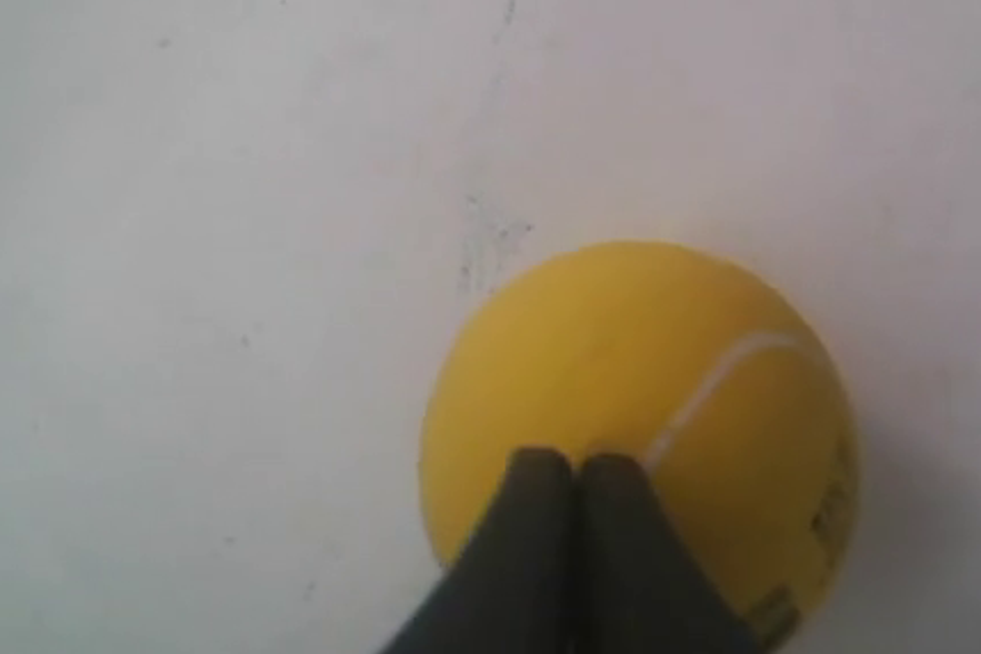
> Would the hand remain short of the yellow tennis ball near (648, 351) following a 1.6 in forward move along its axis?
Nope
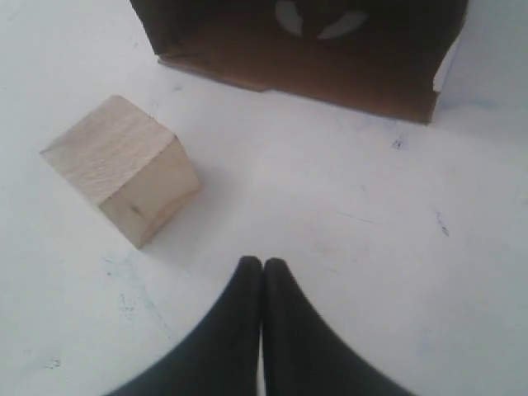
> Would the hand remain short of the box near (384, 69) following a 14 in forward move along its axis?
Nope
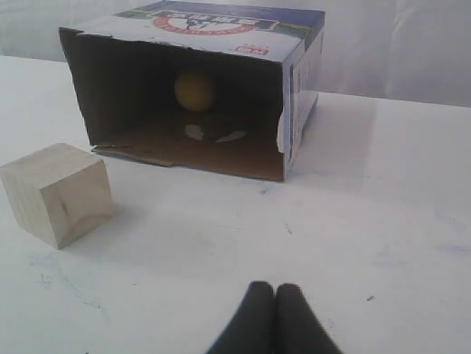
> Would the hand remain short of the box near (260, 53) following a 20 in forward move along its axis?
Nope
